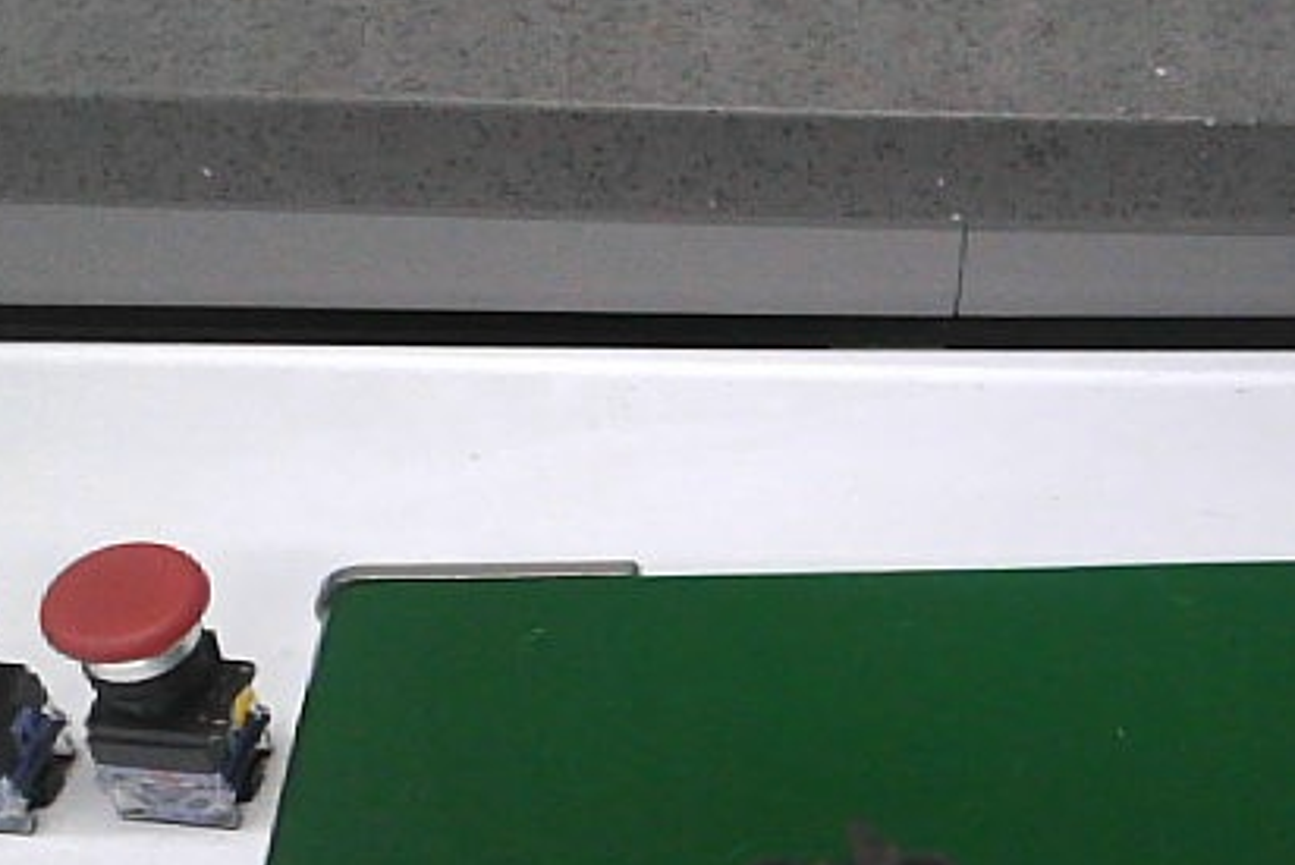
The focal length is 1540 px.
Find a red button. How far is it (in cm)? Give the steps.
Position in the image: (124, 599)
Edges: (42, 603), (205, 603)
Apparent size = 205 - 42 = 163 px
Physical size ≈ 3.8 cm
Depth = focal length * physical size / apparent size = 1540 * 3.8 / 163 = 35.9 cm
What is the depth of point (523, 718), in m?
0.361
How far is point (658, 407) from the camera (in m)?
0.549
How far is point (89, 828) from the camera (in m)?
0.419
